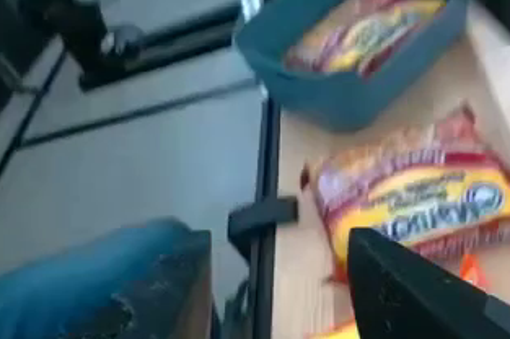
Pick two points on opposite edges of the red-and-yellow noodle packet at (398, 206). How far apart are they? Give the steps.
True span: about 12.4 cm
Edges: (328, 232), (507, 166)
Apparent span = sqrt((507 - 328)^2 + (232 - 166)^2) = 191 px
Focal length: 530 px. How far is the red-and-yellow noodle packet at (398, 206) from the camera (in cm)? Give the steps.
Distance from the camera = focal length * true span / apparent span = 530 * 12.4 / 191 = 34.4 cm
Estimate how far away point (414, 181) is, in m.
0.347
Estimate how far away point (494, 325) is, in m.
0.065
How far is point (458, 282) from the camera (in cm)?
7.8
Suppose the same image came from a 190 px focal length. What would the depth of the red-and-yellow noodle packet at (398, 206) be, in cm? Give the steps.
Distance from the camera = focal length * true span / apparent span = 190 * 12.4 / 191 = 12.3 cm
